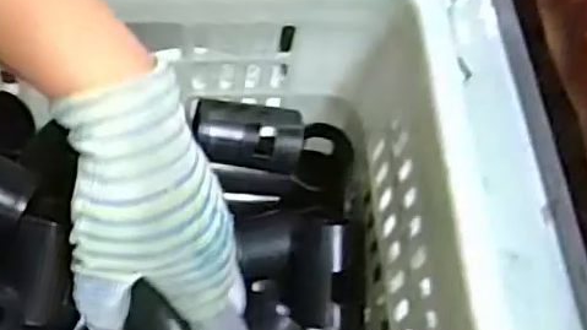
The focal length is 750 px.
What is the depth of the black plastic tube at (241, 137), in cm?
49.0
